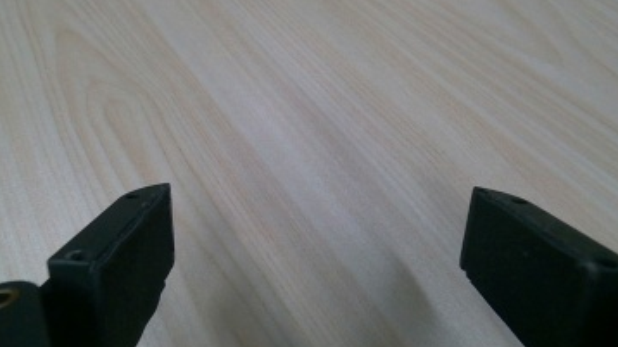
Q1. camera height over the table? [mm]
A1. ~124 mm

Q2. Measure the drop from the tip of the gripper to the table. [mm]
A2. ~20 mm

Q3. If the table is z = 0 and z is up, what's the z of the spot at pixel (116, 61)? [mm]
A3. ~0 mm

